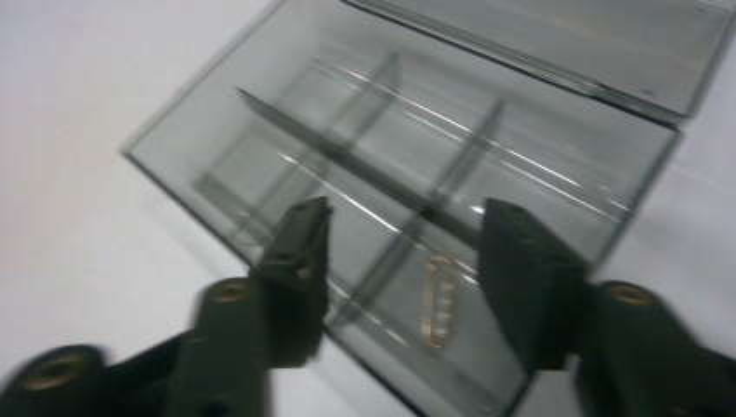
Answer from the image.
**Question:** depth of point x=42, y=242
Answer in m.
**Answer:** Approximately 0.214 m.

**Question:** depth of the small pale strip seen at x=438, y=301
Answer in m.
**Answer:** Approximately 0.159 m.

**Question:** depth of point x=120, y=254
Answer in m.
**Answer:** Approximately 0.201 m.

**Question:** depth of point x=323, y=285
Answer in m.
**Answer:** Approximately 0.087 m.

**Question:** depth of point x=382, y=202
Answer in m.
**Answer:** Approximately 0.182 m.

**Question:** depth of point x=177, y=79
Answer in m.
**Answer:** Approximately 0.249 m.

